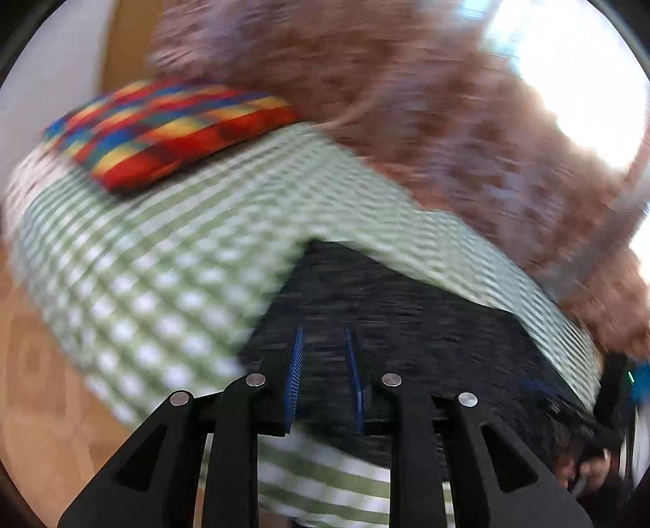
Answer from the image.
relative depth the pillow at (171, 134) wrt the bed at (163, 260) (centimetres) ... 5.7
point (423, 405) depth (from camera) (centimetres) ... 6.3
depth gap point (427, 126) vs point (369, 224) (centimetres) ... 6.3
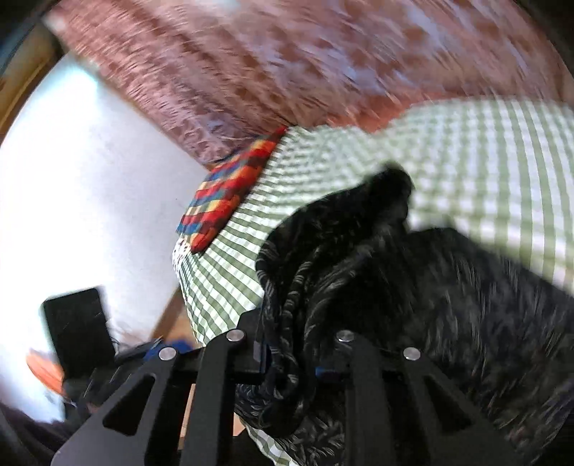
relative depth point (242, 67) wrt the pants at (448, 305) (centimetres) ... 28.9
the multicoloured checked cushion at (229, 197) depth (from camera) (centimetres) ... 55.5
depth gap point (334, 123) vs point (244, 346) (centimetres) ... 37.9
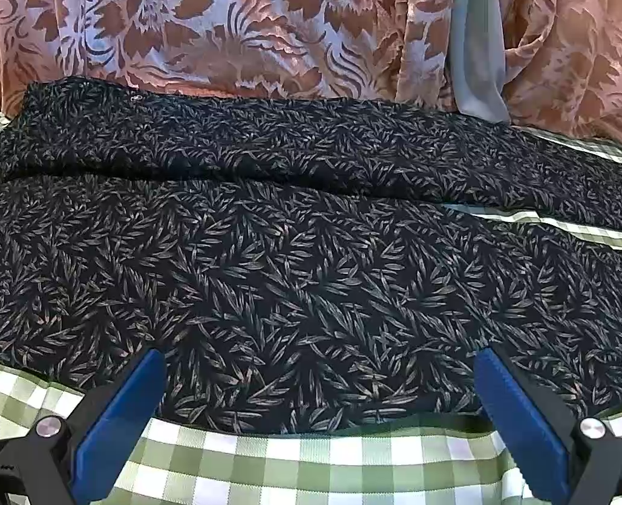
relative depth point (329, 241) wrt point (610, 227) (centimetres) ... -4.3
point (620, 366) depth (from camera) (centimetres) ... 16.9
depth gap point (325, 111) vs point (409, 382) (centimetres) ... 21.4
